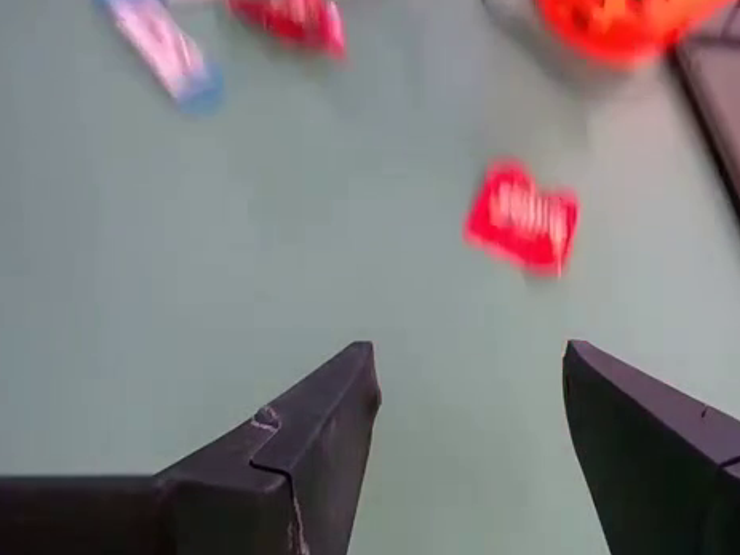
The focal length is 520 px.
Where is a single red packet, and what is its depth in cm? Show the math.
Pixel: (521, 218)
Edge pixels: (476, 194), (573, 240)
Size in pixels = √((573 - 476)² + (240 - 194)²) = 107 px
True size ≈ 8.3 cm
Distance from the camera = focal length × true size / size in pixels = 520 × 8.3 / 107 = 40.3 cm
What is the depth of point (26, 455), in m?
0.259
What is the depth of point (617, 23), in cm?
42.6
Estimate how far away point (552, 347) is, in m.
0.380
